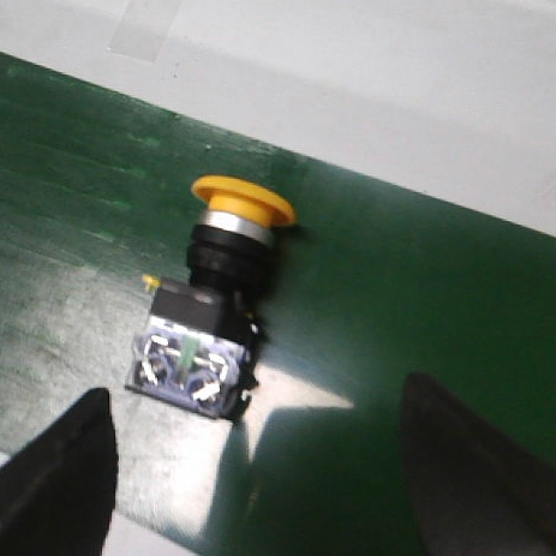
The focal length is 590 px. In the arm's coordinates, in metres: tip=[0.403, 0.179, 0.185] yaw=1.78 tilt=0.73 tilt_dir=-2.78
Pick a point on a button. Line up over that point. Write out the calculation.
Button: at (211, 308)
Spot straight below the gripper: (298, 450)
Gap right in the image ≈ -0.024 m
Gap up in the image ≈ 0.045 m
Image right, in the arm's axes = (cos(yaw), sin(yaw)) = (cos(1.78), sin(1.78)) = (-0.208, 0.978)
Image up, in the arm's axes = (-sin(yaw), cos(yaw)) = (-0.978, -0.208)
Move = gap right × image right + gap up × image up = -0.024 × (-0.208, 0.978) + 0.045 × (-0.978, -0.208) = (-0.039, -0.033) m
Target = tip + move = (0.403, 0.179) + (-0.039, -0.033) = (0.364, 0.146) m
Length of the move = √((-0.039)² + (-0.033)²) = 0.051 m
Lined up before moving (within 0.02 m)? 0.051 ≥ 0.02, so no
